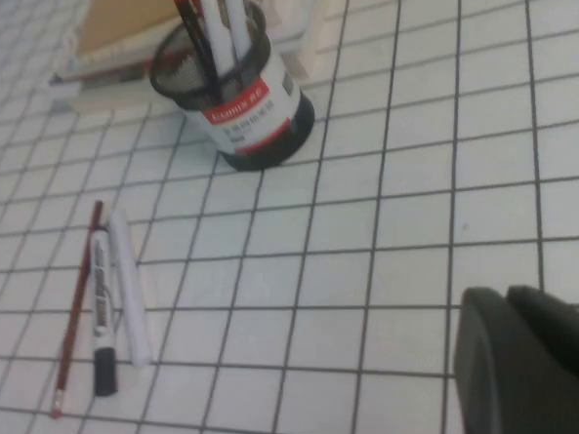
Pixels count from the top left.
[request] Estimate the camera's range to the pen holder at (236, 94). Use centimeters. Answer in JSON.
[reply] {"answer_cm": 39.3}
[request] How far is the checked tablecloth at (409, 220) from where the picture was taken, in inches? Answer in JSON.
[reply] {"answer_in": 14.9}
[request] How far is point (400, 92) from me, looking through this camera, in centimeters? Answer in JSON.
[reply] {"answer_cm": 44.1}
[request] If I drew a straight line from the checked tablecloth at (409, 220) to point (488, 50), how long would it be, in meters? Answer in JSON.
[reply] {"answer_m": 0.145}
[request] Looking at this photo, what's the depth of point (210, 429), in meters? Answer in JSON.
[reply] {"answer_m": 0.365}
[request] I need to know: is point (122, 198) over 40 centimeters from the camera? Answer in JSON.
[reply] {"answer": true}
